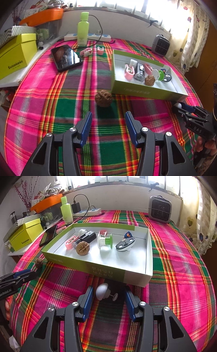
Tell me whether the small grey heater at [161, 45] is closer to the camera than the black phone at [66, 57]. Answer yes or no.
no

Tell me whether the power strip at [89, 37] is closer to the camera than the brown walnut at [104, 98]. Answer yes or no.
no

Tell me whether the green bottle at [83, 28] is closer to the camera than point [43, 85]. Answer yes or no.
no

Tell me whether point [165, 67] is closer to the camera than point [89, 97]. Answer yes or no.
no

